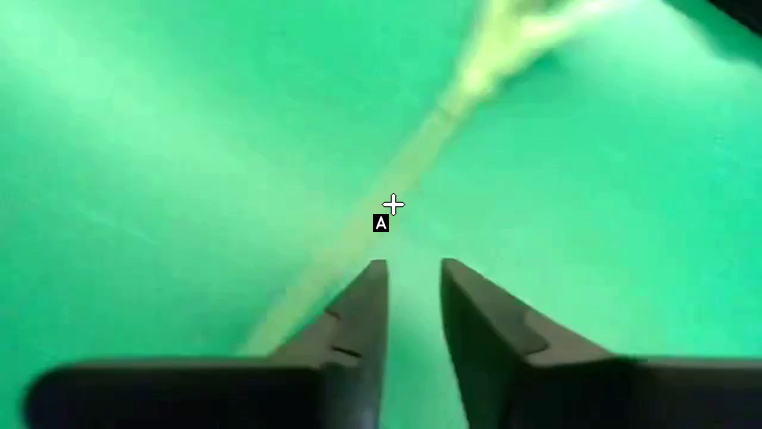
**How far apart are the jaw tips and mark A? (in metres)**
0.075 meters

